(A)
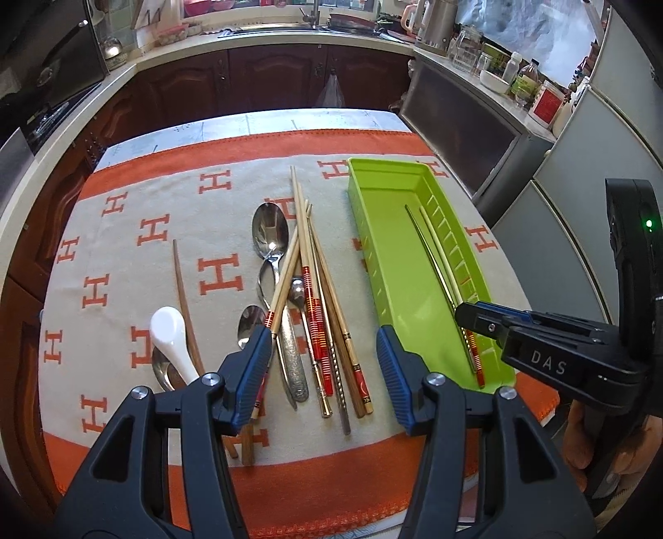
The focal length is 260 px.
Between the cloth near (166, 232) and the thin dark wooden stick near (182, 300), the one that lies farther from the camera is the cloth.
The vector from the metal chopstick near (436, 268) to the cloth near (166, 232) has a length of 33.0 cm.
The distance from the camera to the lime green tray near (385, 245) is 29.3 cm.
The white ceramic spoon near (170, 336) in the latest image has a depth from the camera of 19.3 cm.
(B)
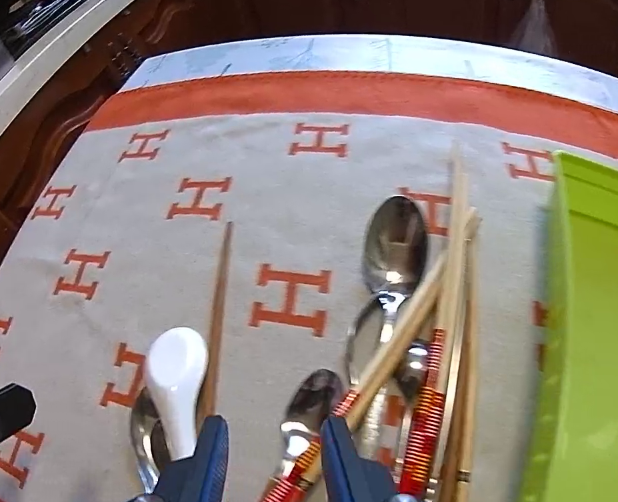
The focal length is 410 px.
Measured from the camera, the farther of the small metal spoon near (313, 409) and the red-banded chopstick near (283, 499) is the small metal spoon.
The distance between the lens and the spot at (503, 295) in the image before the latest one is 27.7 cm.
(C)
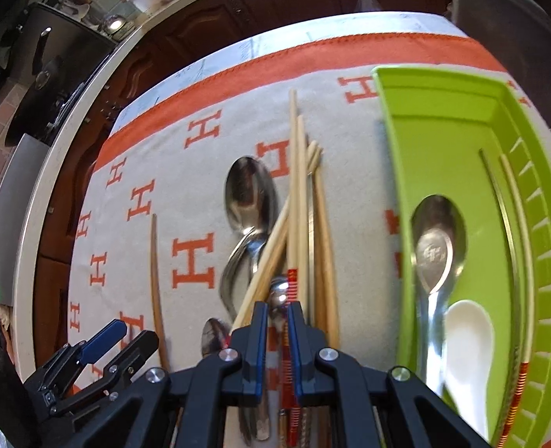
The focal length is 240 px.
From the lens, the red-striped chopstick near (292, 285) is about 13.9 cm away.
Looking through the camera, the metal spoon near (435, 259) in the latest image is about 11.4 cm away.
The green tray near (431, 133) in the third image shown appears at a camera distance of 14.7 cm.
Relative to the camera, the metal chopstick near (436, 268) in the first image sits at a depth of 27.9 cm.
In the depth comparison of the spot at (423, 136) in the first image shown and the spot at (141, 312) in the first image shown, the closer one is the spot at (141, 312) in the first image shown.
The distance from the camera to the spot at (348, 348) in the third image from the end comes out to 22.1 cm.
